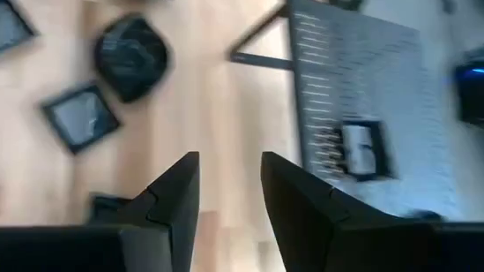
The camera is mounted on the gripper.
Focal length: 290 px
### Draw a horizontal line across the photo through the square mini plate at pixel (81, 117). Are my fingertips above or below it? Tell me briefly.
In the photo, the fingertips are below the square mini plate at pixel (81, 117).

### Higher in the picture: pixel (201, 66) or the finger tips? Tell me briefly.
Pixel (201, 66) is higher in the picture.

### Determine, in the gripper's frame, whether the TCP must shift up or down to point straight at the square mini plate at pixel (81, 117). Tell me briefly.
It's down.

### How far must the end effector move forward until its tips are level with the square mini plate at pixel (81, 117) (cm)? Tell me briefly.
About 18.2 centimetres.

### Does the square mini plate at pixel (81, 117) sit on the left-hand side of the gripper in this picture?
Yes

